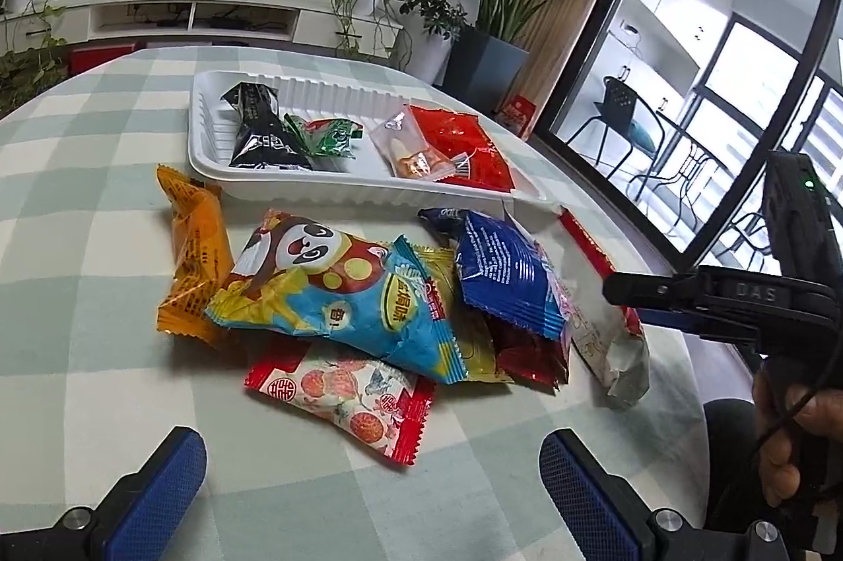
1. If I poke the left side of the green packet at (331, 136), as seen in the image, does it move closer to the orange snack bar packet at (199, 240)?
no
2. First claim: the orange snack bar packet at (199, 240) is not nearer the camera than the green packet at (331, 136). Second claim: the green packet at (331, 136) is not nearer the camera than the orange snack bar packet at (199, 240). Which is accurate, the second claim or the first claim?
the second claim
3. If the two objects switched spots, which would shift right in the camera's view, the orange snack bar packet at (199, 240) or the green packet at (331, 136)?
the orange snack bar packet
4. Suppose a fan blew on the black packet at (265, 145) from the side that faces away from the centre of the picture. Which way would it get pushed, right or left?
right
